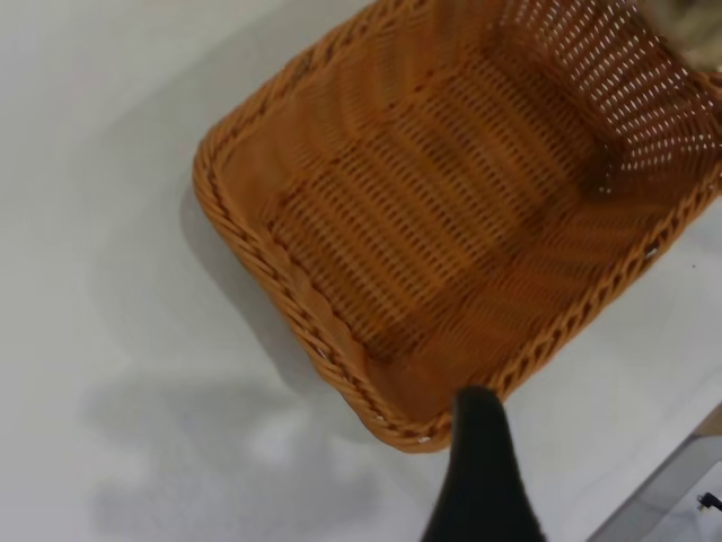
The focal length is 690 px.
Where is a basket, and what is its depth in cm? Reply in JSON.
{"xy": [455, 177], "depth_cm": 45.2}
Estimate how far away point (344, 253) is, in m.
0.428
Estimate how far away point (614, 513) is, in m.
0.458
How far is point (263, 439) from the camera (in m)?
0.413
